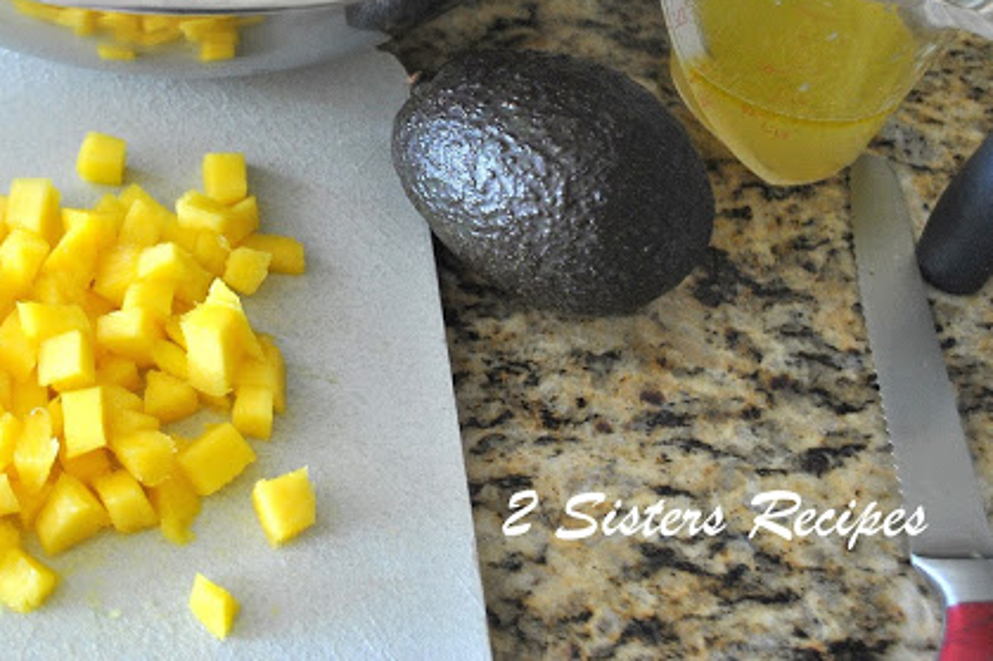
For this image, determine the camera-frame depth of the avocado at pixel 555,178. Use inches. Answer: About 25.2 in.
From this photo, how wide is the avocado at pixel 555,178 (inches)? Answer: That'd be about 3.0 in.
